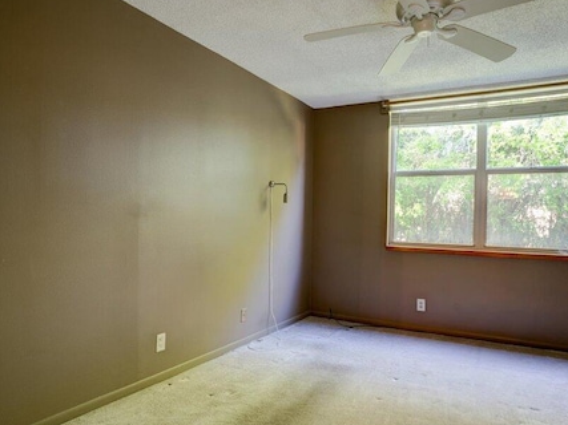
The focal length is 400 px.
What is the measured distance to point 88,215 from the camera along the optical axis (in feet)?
7.77

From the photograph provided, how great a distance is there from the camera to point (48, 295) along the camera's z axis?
2.18m

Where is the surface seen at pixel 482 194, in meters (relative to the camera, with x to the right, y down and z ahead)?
(1.95, -0.18, 3.80)

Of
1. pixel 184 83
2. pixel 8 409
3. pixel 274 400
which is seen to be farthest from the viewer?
pixel 184 83

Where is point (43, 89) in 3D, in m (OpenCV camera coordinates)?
(-1.22, -0.63, 2.15)

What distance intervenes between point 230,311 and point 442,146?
2654mm

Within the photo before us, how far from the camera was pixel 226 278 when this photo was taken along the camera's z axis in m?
3.39

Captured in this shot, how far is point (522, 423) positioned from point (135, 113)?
9.76 ft

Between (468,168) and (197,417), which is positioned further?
(468,168)

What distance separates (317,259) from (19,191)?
10.5 feet

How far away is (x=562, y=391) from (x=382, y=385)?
4.02ft

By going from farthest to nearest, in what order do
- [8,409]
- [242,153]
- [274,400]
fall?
1. [242,153]
2. [274,400]
3. [8,409]

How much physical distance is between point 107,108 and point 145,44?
545 millimetres

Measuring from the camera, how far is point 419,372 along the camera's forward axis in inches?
116

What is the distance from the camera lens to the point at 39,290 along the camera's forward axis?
214cm

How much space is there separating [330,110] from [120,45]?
2.63 metres

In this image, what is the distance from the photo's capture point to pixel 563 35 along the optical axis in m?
2.62

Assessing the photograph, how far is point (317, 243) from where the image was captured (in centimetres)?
469

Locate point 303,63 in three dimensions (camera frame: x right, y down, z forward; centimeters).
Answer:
(17, -123, 331)

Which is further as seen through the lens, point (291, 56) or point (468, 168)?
point (468, 168)

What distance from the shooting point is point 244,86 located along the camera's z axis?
3558 millimetres

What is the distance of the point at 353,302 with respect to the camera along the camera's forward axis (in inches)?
175

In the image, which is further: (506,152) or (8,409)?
(506,152)
